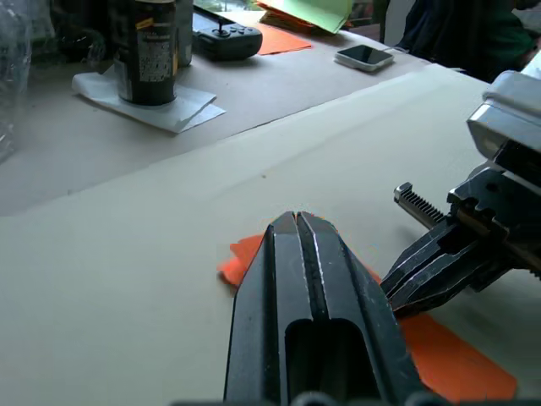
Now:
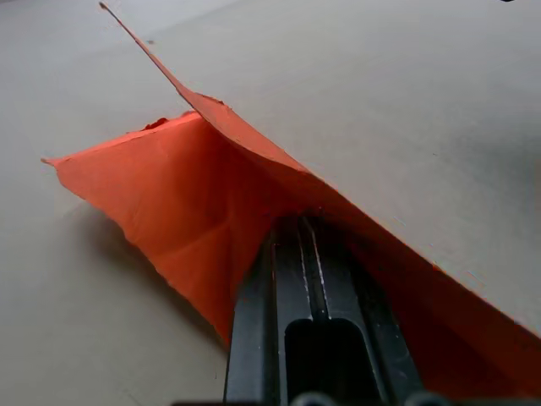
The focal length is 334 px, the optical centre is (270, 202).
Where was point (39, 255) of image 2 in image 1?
[217, 292]
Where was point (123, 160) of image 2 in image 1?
hidden
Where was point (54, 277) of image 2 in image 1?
[226, 305]
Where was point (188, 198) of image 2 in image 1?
hidden
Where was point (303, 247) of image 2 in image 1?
on the gripper
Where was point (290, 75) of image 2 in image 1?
[355, 190]
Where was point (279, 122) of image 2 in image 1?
[348, 223]
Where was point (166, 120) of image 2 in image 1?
hidden
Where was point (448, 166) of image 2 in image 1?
hidden
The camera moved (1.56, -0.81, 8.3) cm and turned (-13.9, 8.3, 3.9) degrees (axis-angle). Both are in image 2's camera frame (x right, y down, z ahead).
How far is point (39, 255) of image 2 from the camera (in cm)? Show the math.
Same point in image 1: (217, 292)
Lens distortion: small
Without the rotation = (217, 292) rotated by (13.9, -8.3, -3.9) degrees = (172, 215)
Parallax in x = 172 - 39 = 133 px
Pixels from centre = 172 - 270 = -98 px
Depth = (focal length * move right - pixels from centre * move ahead) / parallax = (334 * 1.56 - (-98) * 8.3) / 133 = (521.04 - (-813.4)) / 133 = 1334.44 / 133 = 10.0 cm
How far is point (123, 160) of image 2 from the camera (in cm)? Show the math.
Same point in image 1: hidden, so can't triangulate
Estimated depth ≈ 10.4 cm
